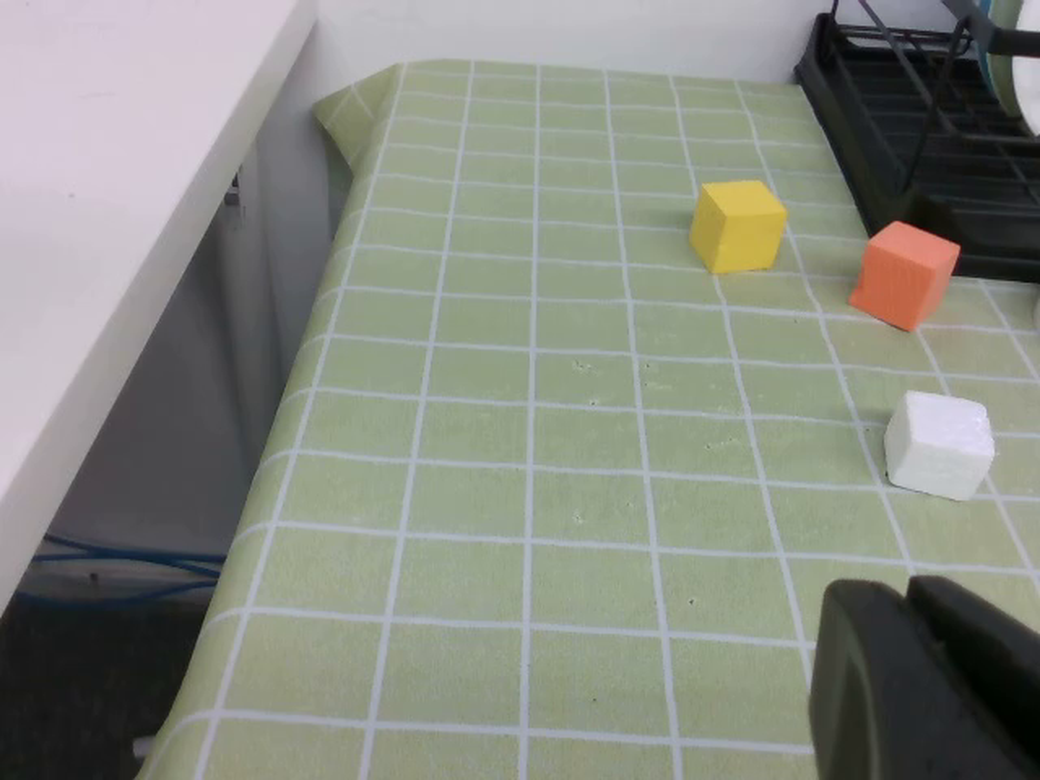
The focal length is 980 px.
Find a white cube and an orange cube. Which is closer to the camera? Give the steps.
White cube: pixel (940, 450), depth ≈ 40.0 cm
Orange cube: pixel (907, 264), depth ≈ 49.5 cm
Depths: 40.0 < 49.5
Closer to the camera: white cube
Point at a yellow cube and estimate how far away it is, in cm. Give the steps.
Location: (738, 220)
Edge pixels: (693, 226), (784, 226)
Size in the image = 784 - 693 = 91 px
True size ≈ 5.0 cm
Distance = focal length · true size / size in the image = 980 · 5.0 / 91 = 53.8 cm
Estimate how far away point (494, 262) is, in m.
0.545
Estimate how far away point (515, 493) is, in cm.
40.4
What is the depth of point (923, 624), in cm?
9.8
